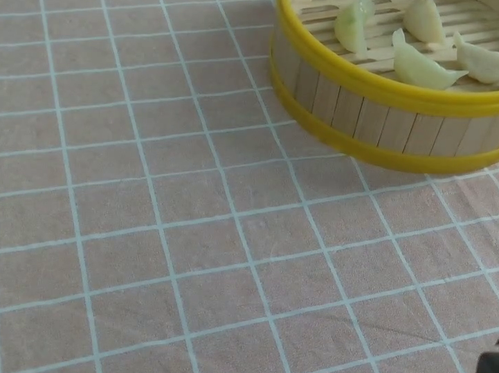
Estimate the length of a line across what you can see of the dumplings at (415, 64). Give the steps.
Real size ~ 5.1 cm
Edge pixels: (392, 49), (449, 86)
Apparent size = sqrt((449 - 392)**2 + (86 - 49)**2) = 68 px
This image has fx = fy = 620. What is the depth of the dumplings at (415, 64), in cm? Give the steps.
Depth = focal length * real size / apparent size = 620 * 5.1 / 68 = 46.5 cm
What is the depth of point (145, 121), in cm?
46.2
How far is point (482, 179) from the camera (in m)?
0.47
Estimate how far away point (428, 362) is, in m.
0.37
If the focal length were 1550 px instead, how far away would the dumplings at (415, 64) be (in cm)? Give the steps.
Depth = focal length * real size / apparent size = 1550 * 5.1 / 68 = 116.2 cm
